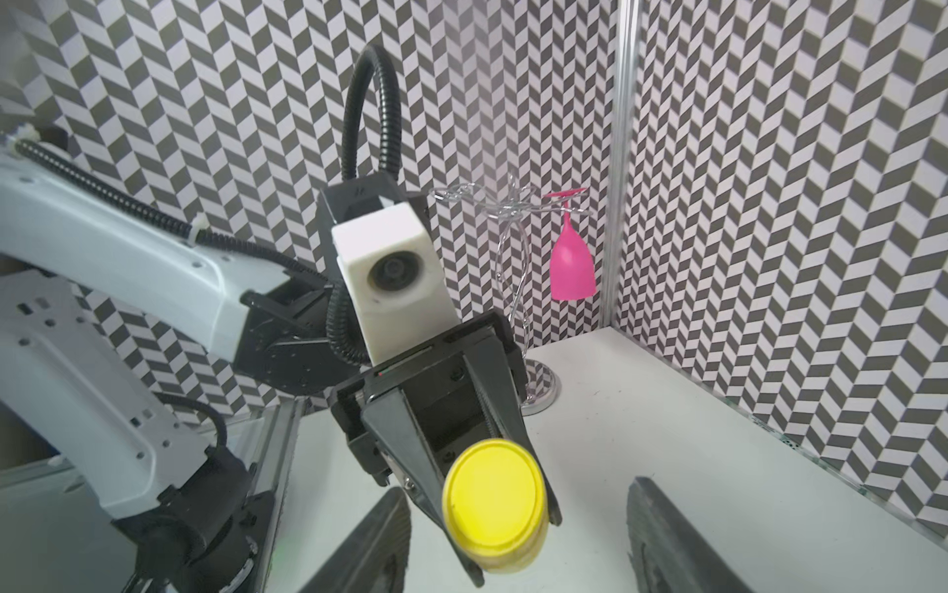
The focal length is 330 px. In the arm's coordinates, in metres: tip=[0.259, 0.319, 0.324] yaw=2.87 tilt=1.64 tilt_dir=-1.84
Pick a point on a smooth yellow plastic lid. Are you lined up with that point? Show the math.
Smooth yellow plastic lid: pixel (492, 505)
Where the gripper would land if lowered straight down: (513, 530)
Gap right in the picture ≈ -0.007 m
Gap up in the picture ≈ 0.005 m
Picture right, in the arm's axes = (cos(yaw), sin(yaw)) = (cos(2.87), sin(2.87)) = (-0.963, 0.268)
Picture up, in the arm's axes = (-sin(yaw), cos(yaw)) = (-0.268, -0.963)
Move = gap right · picture right + gap up · picture up = -0.007 · (-0.963, 0.268) + 0.005 · (-0.268, -0.963) = (0.005, -0.007) m
New position = tip + move = (0.259, 0.319) + (0.005, -0.007) = (0.264, 0.312) m
Length of the move = √(0.005² + (-0.007)²) = 0.009 m
Lined up (within 0.02 m)? 0.009 < 0.02, so yes
